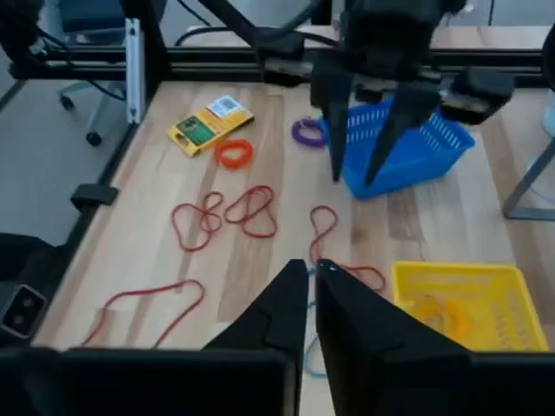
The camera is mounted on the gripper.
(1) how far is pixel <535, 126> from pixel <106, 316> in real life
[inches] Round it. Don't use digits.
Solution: Twenty-four inches
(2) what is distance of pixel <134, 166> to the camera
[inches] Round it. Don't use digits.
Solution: Twenty-one inches
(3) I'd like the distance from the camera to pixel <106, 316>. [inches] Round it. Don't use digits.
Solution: Fifteen inches
